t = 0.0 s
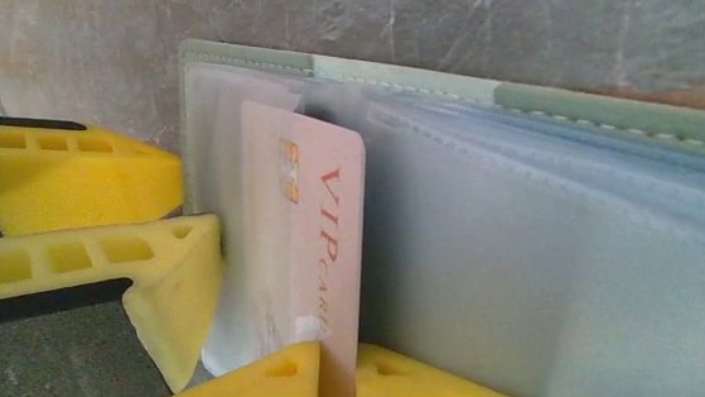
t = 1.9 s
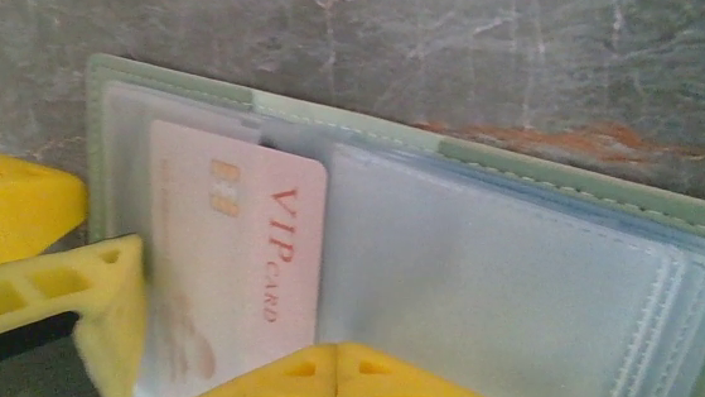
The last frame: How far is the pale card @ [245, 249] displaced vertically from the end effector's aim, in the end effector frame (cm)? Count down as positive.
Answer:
-1.3
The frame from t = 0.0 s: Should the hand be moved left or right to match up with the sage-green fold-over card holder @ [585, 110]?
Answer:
right
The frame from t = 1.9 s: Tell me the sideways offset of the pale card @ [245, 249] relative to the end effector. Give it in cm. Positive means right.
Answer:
-2.0
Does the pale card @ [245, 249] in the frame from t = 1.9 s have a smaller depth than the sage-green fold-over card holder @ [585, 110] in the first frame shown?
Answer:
No
